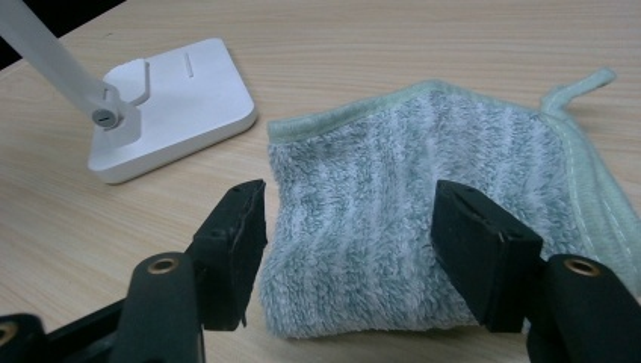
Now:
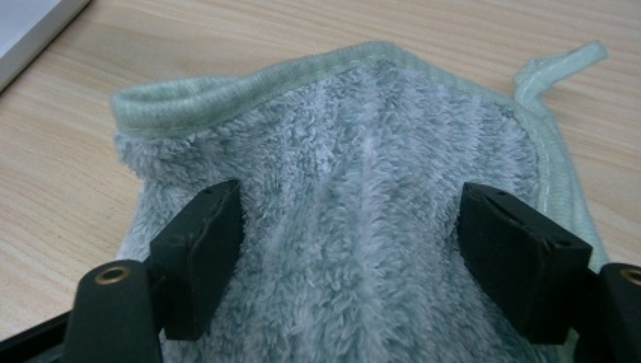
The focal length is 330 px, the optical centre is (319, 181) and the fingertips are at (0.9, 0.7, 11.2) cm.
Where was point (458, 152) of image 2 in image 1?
[496, 147]
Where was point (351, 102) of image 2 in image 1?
[415, 118]
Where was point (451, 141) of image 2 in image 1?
[490, 140]
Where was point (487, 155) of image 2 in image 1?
[519, 144]
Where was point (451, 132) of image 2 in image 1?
[489, 134]
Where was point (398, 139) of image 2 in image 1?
[450, 139]
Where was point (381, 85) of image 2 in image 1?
[435, 106]
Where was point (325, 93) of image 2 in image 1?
[397, 115]
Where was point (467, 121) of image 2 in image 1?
[502, 126]
